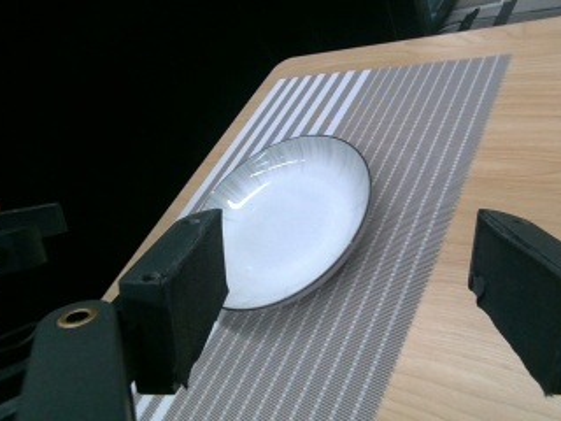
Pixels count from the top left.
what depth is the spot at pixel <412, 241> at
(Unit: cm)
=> It's about 27.3 cm away.
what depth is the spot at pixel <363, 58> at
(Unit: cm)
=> It's about 46.3 cm away.
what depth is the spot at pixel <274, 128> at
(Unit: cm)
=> It's about 46.3 cm away.
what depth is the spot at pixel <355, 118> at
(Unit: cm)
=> It's about 39.7 cm away.
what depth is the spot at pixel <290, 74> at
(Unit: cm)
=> It's about 53.3 cm away.
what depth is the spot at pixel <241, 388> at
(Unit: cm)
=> It's about 27.5 cm away.
